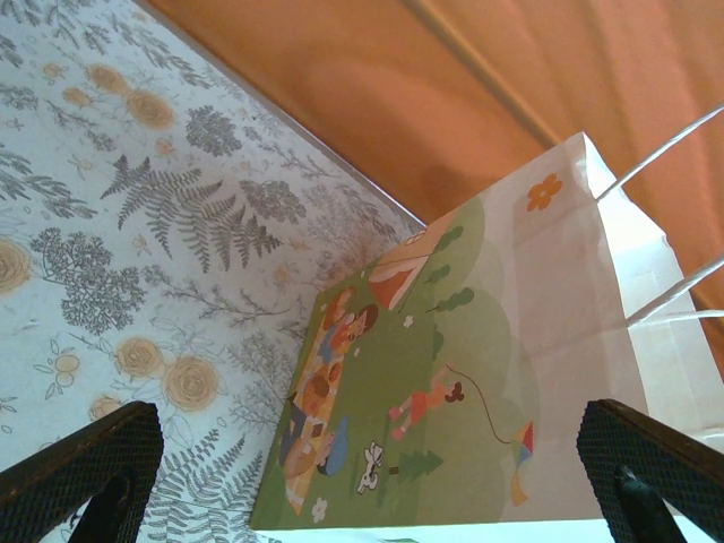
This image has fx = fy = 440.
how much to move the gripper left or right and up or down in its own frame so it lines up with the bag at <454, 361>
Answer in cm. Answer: Aligning the claw with the bag at <454, 361> in the gripper frame takes 4.7 centimeters to the right and 7.8 centimeters down.
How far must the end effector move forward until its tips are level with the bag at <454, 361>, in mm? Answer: Around 122 millimeters to go.
